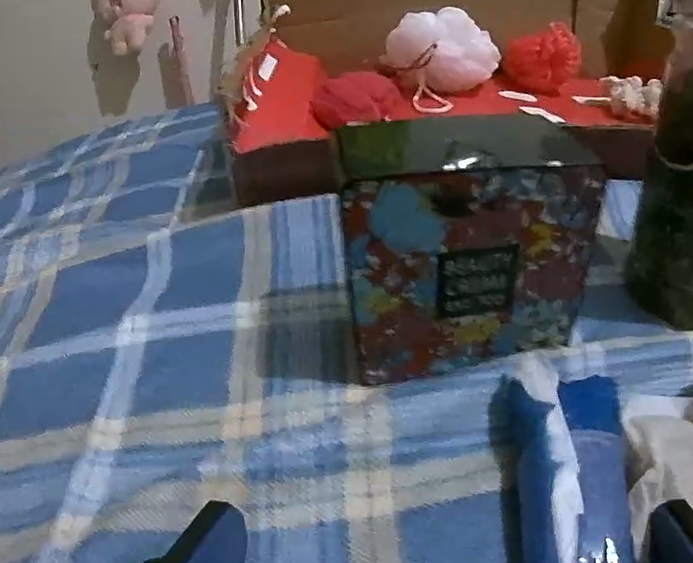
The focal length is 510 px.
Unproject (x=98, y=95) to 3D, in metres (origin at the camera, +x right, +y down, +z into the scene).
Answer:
(-0.689, -0.520, 1.194)

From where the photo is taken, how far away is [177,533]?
0.11m

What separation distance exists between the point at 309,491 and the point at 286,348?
0.06m

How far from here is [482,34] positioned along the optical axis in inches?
14.17

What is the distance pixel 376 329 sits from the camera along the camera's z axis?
135 millimetres

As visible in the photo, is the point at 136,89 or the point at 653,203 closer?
the point at 653,203

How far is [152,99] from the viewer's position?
1.22m

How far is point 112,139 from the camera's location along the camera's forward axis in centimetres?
41.4

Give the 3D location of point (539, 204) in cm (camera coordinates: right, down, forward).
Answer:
(4.7, -2.0, 11.8)

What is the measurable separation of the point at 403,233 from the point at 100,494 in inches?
4.31

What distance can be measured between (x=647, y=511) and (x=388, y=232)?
90 mm

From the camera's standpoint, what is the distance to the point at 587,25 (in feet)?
1.35

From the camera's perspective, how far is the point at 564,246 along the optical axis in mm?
127

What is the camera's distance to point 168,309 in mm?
187

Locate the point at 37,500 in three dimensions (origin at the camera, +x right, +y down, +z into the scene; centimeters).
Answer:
(-9.9, 6.0, 12.3)

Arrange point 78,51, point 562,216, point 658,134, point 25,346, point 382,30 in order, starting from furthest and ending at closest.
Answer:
point 78,51 > point 382,30 > point 25,346 > point 658,134 > point 562,216

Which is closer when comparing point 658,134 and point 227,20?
point 658,134

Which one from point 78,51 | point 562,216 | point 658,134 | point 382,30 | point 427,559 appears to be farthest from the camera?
point 78,51

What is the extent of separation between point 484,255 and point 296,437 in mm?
70

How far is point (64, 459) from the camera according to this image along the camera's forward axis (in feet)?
0.44

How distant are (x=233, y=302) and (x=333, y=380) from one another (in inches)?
2.25

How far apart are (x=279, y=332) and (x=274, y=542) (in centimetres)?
7.7

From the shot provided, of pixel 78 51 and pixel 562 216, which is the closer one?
pixel 562 216
